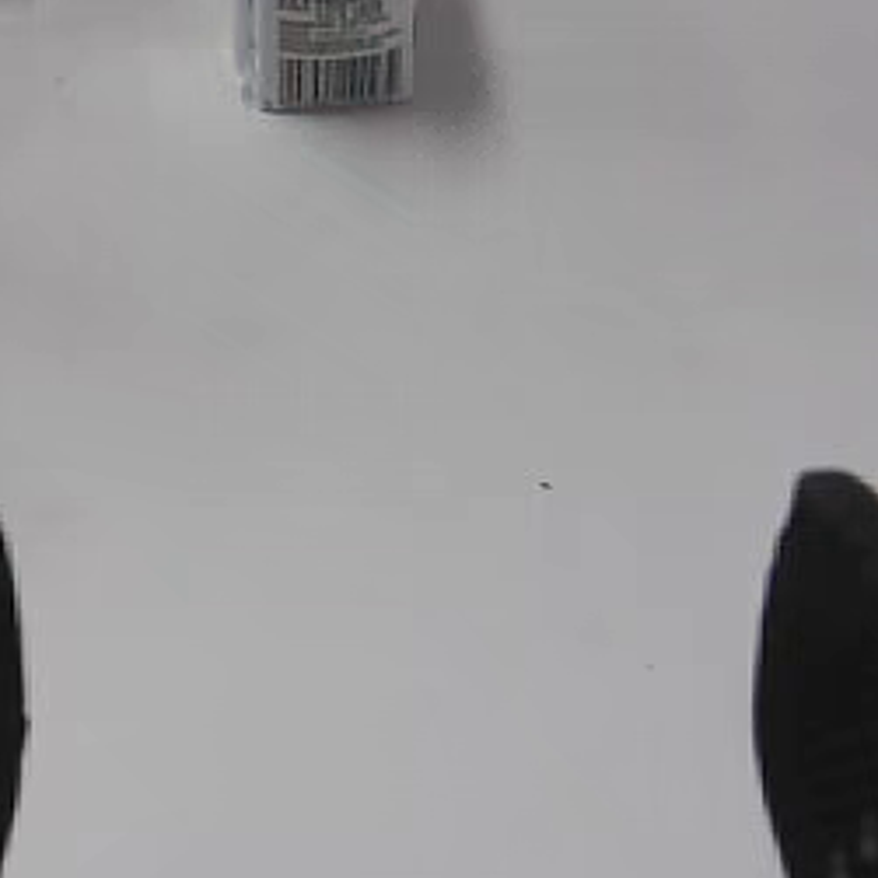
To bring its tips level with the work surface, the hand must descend 20.6cm.
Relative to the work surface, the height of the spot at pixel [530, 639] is 0.0cm.
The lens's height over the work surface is 31.7cm.
